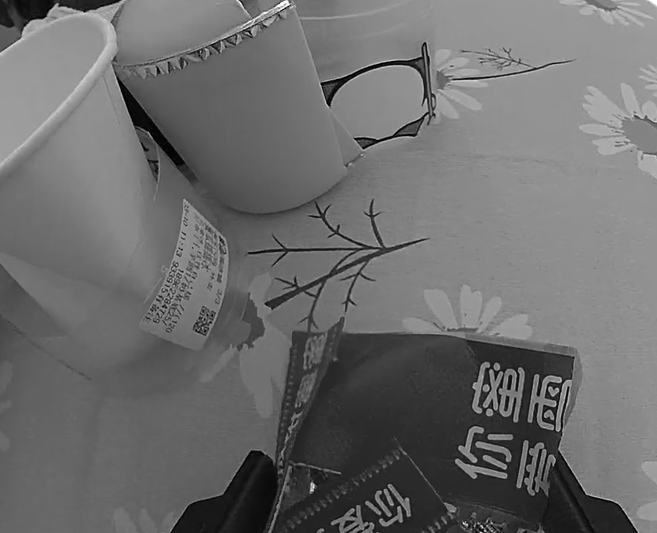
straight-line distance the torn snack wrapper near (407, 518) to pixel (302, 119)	0.110 metres.
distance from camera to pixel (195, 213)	0.130 metres.
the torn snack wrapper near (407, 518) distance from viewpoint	0.090 metres.
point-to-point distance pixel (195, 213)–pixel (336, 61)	0.065 metres.
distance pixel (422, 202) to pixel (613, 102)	0.110 metres.
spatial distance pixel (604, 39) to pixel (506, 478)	0.236 metres.
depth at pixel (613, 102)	0.172 metres.
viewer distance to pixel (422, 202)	0.160 metres.
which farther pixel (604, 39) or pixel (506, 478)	Pixel (604, 39).
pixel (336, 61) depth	0.139 metres.
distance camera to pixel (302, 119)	0.130 metres.
